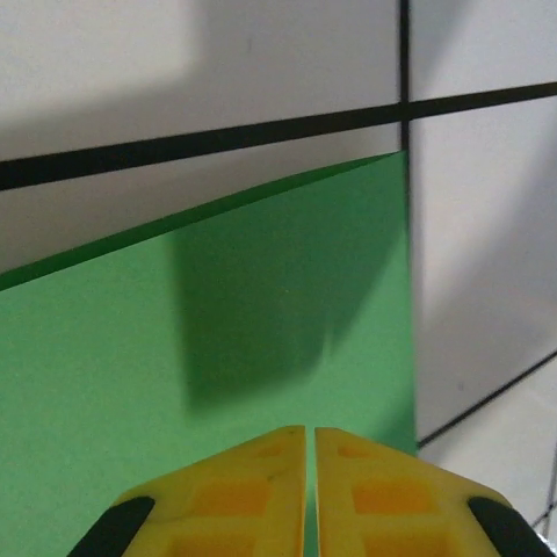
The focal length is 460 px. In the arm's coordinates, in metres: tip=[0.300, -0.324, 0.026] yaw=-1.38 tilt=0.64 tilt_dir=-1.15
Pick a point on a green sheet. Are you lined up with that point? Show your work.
Green sheet: at (99, 374)
Where the gripper would land, going straight down: (274, 417)
Offset right in the picture ~ -0.034 m
Offset up in the picture ~ 0.022 m
Picture right, in the arm's axes = (cos(yaw), sin(yaw)) = (cos(-1.38), sin(-1.38)) = (0.190, -0.982)
Picture up, in the arm's axes = (-sin(yaw), cos(yaw)) = (0.982, 0.190)
Move = offset right * picture right + offset up * picture up = -0.034 * (0.190, -0.982) + 0.022 * (0.982, 0.190) = (0.015, 0.038) m
Goal = tip + move = (0.300, -0.324) + (0.015, 0.038) = (0.315, -0.286) m
Length of the move = sqrt(0.015**2 + 0.038**2) = 0.041 m
Lined up (within 0.02 m)? 0.041 >= 0.02, so no
